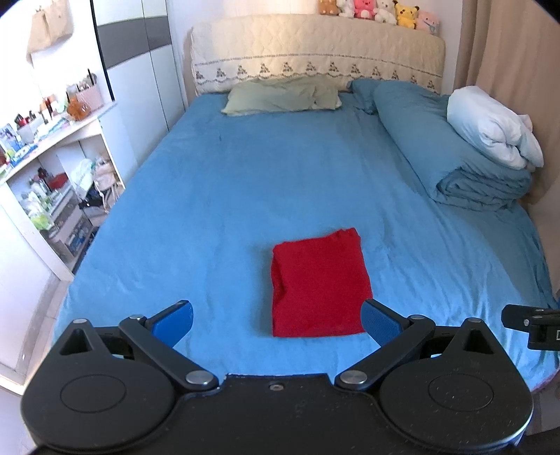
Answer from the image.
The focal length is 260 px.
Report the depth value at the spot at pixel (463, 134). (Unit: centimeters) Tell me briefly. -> That's 71.0 cm.
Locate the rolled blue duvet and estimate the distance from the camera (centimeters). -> (452, 154), 71.1 cm
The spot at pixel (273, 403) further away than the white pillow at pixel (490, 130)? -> No.
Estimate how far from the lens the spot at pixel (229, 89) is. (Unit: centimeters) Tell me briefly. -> About 154.7 cm from the camera.
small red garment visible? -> Yes.
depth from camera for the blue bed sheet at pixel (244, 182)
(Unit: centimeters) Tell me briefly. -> I'd estimate 87.8 cm.
